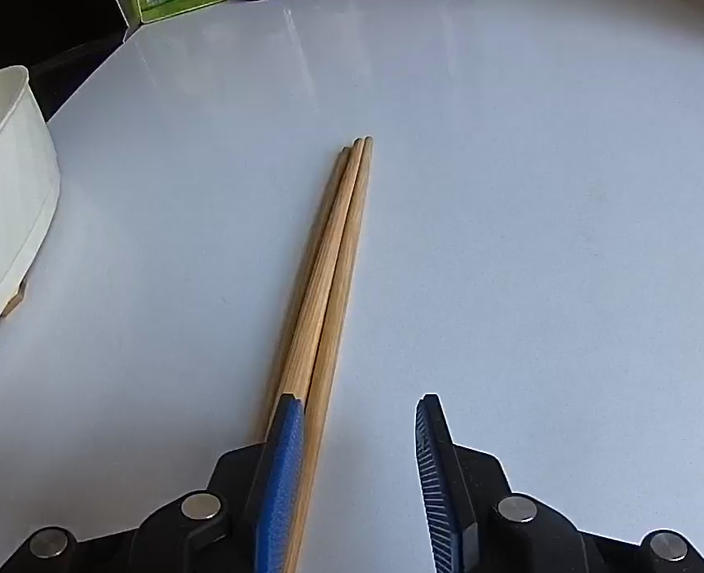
Which is at a greater distance from the camera, pixel (673, 66) or pixel (284, 295)?
Between pixel (284, 295) and pixel (673, 66), the one that lies farther from the camera is pixel (673, 66).
Camera-to-pixel (627, 522) range? Round it.
The z-distance from the camera to pixel (627, 522) is 12 centimeters.
What's the range from the camera to pixel (71, 55)? Round it.
From the viewpoint of this photo, pixel (71, 55) is 51 centimeters away.
If I'm looking through this camera, how far away is pixel (416, 197)? Round it.
Pixel (416, 197) sits 22 centimeters from the camera.
How long would a straight line from pixel (73, 126) to pixel (673, 66) be? Round it.
Between pixel (73, 126) and pixel (673, 66), the distance is 45 centimeters.
From pixel (416, 197), how far is pixel (284, 295)? Round it.
Between pixel (416, 197) and pixel (284, 295), the distance is 7 centimeters.
Could you estimate how far pixel (400, 215) is from the camera? Round it.
In this image, the depth of pixel (400, 215) is roughly 21 centimeters.
What's the camera depth reading for pixel (73, 126)? Round it.
From where the picture was taken, pixel (73, 126) is about 36 centimeters away.
